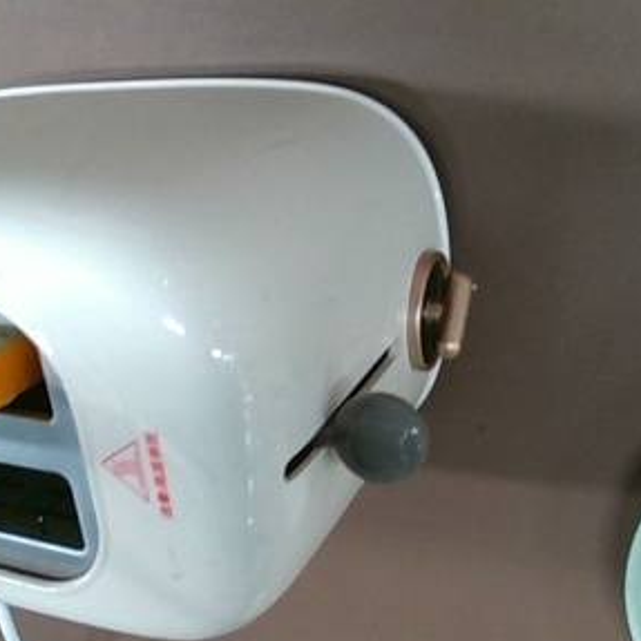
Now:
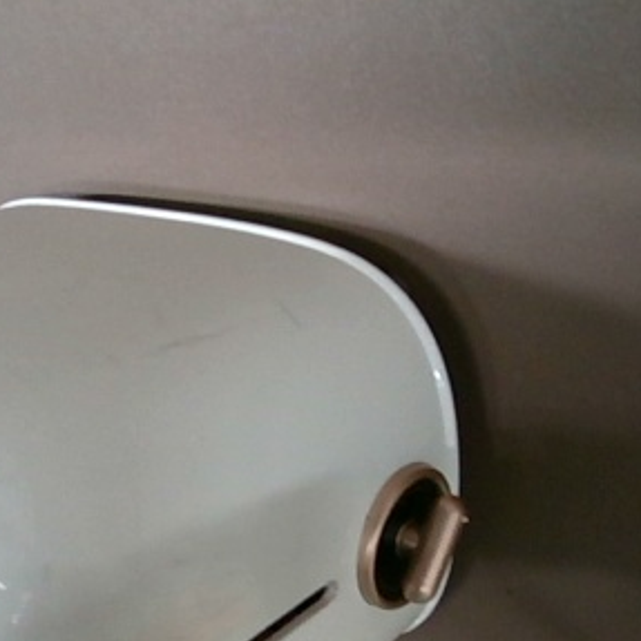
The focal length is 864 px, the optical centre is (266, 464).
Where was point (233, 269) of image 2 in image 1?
[263, 105]
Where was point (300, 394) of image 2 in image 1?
[360, 185]
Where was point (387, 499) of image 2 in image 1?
[421, 277]
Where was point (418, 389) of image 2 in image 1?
[422, 191]
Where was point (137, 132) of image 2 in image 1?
[102, 18]
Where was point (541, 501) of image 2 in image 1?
[507, 282]
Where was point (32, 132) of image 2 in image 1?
out of view
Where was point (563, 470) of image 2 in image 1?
[525, 251]
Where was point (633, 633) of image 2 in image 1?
[586, 374]
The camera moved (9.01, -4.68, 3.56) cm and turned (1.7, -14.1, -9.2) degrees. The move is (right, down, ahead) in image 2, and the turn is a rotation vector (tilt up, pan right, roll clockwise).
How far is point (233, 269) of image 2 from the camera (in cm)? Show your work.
Same point in image 1: (263, 105)
Lens distortion: small
Without the rotation = (263, 105) rotated by (-1.7, 14.1, 9.2) degrees = (536, 143)
Shift in x = 536 - 233 = 303 px
Pixels from centre = 536 - 266 = 270 px
Depth = (focal length × move right - pixels from centre × move ahead) / shift = (864 × 9.01 - 270 × 3.56) / 303 = (7784.64 - 961.2) / 303 = 6823.44 / 303 = 22.5 cm
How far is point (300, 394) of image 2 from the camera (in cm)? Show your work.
Same point in image 1: (360, 185)
Lens distortion: small
Without the rotation = (360, 185) rotated by (-1.7, 14.1, 9.2) degrees = (628, 233)
Shift in x = 628 - 300 = 328 px
Pixels from centre = 628 - 266 = 362 px
Depth = (focal length × move right - pixels from centre × move ahead) / shift = (864 × 9.01 - 362 × 3.56) / 328 = (7784.64 - 1288.72) / 328 = 6495.92 / 328 = 19.8 cm
